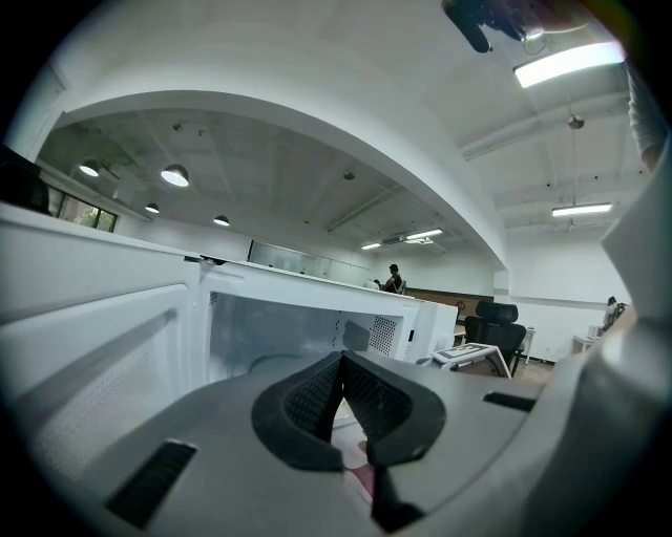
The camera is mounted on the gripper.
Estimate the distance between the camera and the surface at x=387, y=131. 1191 mm
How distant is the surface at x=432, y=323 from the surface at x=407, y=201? 3793 mm
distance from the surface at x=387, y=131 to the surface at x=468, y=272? 4426 mm
